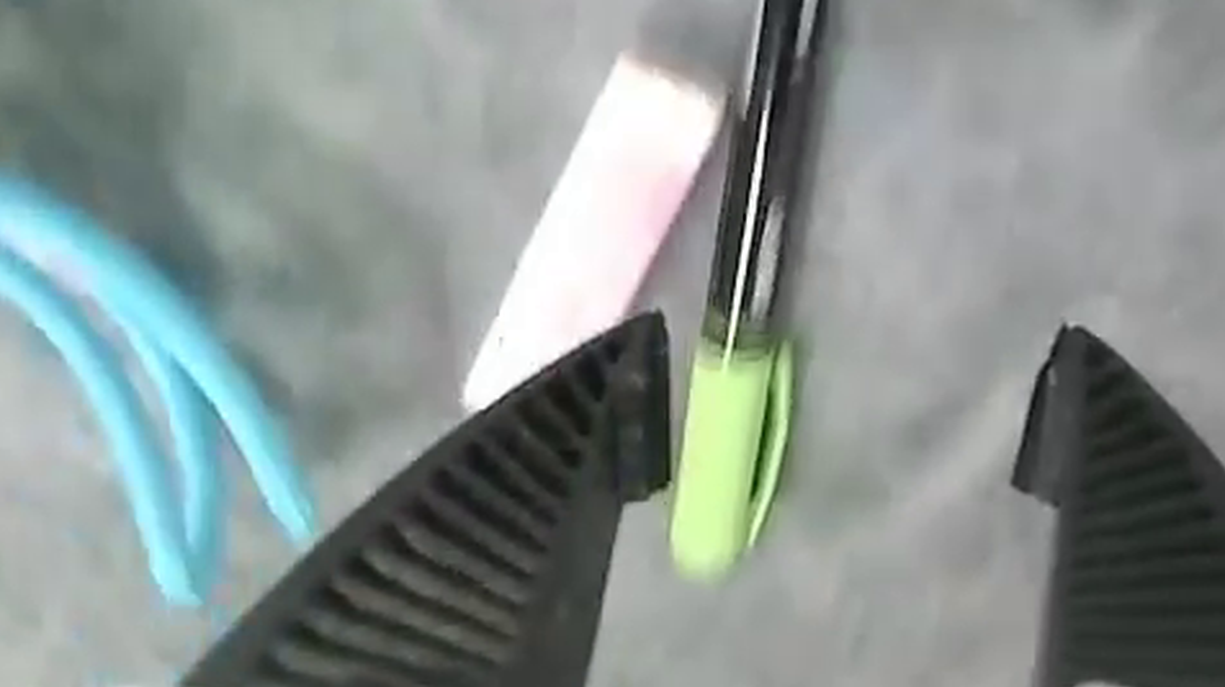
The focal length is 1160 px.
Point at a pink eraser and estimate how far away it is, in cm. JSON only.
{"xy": [598, 230], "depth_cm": 17.0}
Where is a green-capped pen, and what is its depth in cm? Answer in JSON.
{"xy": [783, 70], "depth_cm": 16.6}
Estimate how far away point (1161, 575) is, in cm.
9.2
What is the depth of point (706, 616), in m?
0.203
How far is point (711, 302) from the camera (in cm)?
17.9
